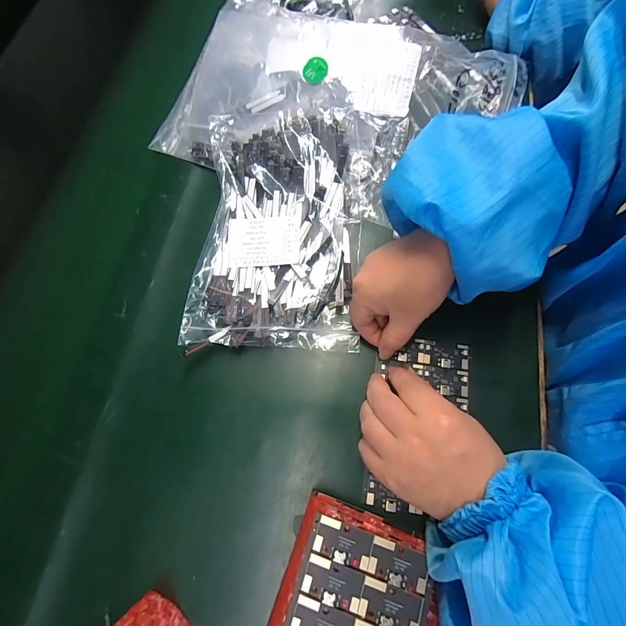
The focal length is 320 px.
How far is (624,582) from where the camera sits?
0.502 feet

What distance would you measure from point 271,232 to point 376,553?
26.7cm

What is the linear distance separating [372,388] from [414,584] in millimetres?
121

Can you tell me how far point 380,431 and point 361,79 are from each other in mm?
318

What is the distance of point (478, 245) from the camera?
19.0cm

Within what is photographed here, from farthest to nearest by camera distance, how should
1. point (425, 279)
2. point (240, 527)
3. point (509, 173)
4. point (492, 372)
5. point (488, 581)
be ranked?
1. point (492, 372)
2. point (240, 527)
3. point (425, 279)
4. point (509, 173)
5. point (488, 581)

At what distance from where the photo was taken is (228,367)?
278 millimetres

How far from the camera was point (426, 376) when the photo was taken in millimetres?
269

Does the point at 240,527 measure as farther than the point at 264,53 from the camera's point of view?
No

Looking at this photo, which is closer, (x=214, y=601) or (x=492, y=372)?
(x=214, y=601)

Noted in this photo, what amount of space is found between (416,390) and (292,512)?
132 mm

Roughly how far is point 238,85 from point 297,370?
11.69 inches

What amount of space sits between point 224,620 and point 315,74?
0.46 meters

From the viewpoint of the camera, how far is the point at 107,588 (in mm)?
231

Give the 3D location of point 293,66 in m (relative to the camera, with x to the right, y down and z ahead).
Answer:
(-0.019, -0.246, 0.321)

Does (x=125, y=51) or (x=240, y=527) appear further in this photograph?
(x=125, y=51)

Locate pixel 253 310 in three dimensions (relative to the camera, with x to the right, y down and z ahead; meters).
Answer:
(-0.052, -0.002, 0.281)

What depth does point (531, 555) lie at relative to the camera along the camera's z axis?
165mm

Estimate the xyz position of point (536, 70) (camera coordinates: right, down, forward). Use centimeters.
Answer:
(25.4, -27.6, 36.6)

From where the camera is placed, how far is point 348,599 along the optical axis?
0.652 ft

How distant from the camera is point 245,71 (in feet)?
1.10

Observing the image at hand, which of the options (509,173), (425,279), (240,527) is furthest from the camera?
(240,527)

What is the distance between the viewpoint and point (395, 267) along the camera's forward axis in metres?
0.23
